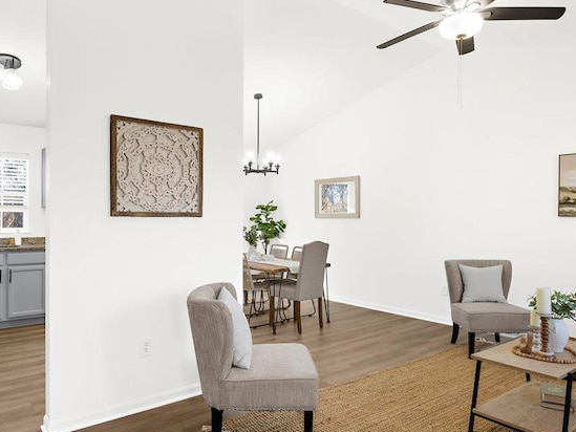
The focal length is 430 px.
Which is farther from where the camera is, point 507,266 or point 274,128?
point 274,128

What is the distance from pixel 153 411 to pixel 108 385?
35cm

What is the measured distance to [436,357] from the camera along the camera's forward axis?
3973 mm

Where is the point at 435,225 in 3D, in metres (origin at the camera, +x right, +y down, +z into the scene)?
(1.83, 0.12, 5.33)

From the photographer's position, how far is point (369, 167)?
6100mm

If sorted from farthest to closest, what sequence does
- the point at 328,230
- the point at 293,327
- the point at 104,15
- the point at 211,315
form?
the point at 328,230 → the point at 293,327 → the point at 104,15 → the point at 211,315

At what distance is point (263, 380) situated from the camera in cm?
230

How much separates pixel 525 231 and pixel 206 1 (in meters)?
3.79

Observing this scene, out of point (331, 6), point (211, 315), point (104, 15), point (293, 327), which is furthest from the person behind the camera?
point (293, 327)

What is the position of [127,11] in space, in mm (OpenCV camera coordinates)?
(-1039, -1328, 2800)

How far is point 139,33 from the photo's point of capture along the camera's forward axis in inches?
112

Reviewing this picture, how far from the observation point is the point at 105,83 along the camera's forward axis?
2712 millimetres

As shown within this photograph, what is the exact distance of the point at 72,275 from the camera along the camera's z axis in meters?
2.60

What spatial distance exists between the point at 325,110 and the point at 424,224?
7.48 ft

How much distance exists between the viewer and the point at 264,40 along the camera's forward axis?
4478 millimetres

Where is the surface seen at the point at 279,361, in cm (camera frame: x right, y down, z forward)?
(-5, 85, 251)

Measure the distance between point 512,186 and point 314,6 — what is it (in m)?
2.77

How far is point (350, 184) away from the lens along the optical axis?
6360mm

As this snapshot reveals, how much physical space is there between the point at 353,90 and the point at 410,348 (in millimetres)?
3479

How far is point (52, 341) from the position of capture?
253cm

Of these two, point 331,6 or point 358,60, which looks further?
point 358,60

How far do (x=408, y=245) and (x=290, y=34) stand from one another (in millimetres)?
2986

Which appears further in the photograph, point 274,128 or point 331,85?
point 274,128
